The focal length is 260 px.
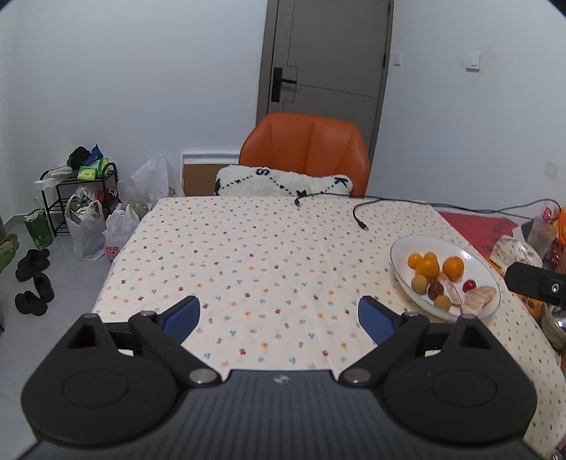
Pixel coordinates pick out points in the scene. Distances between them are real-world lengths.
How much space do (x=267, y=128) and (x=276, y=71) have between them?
2.677 feet

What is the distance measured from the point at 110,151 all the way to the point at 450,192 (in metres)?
2.098

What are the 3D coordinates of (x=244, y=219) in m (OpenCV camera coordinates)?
(-0.070, -0.032, 0.496)

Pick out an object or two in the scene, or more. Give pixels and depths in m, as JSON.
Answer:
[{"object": "white cushion", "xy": [283, 182], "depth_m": 0.876}, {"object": "orange chair", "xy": [308, 149], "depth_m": 0.952}, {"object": "small red fruit", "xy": [469, 285], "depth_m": 0.338}, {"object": "rack", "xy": [82, 181], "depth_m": 1.332}, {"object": "flowered tablecloth", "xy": [269, 269], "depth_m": 0.376}, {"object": "white plate", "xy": [403, 248], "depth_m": 0.403}]

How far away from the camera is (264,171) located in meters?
0.882

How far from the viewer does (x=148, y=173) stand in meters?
1.405

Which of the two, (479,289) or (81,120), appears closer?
(479,289)

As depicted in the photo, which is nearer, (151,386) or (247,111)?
(151,386)

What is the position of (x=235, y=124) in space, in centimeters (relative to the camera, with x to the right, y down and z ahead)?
(-29.7, -72.9, 158.9)

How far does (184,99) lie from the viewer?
1.435 m

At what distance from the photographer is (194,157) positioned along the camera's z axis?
64.28 inches

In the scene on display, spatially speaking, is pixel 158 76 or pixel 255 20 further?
pixel 158 76

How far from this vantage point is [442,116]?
107.1cm

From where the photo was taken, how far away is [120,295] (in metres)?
0.293

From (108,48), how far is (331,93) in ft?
5.147

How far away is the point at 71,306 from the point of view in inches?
41.68

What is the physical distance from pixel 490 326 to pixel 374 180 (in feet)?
5.449

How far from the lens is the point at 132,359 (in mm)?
58
